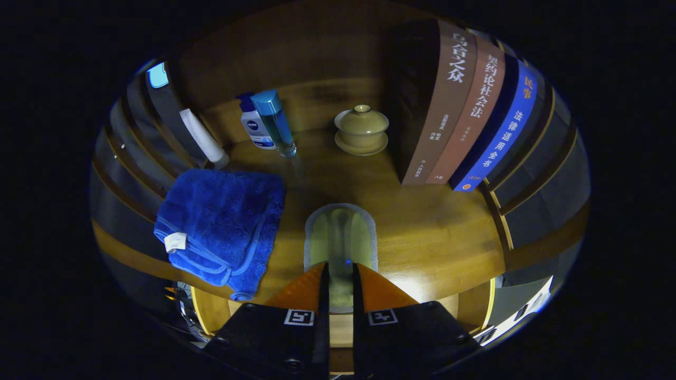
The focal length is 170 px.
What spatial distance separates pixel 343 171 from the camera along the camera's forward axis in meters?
0.260

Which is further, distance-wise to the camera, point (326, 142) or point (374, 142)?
point (326, 142)

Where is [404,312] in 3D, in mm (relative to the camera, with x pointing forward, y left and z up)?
(57, -28, -60)

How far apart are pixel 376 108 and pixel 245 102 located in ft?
0.746

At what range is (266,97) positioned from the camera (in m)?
0.170

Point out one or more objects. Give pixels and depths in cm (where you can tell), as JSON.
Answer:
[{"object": "wooden countertop", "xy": [432, 233], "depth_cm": 20.0}, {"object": "blue bottle", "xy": [275, 122], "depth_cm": 21.4}, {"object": "open drawer", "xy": [210, 311]}, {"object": "folded blue towel", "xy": [222, 222], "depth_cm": 15.7}, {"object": "white bottle", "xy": [255, 124], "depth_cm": 23.7}, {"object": "white tube", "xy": [203, 136], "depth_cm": 21.1}]

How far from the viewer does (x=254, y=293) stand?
0.157 m

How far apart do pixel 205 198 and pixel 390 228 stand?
0.793ft

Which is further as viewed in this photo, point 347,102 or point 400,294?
point 347,102

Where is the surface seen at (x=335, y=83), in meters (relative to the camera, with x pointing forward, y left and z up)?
(0.225, 0.012, 0.215)

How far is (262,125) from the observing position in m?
0.238

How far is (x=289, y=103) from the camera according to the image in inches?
10.10

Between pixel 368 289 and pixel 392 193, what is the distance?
171 mm

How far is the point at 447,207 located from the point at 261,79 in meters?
0.375

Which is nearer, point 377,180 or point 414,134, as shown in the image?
point 414,134

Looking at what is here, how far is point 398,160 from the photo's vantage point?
243 mm

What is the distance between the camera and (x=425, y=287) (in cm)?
16.3

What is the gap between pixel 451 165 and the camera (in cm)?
19.6
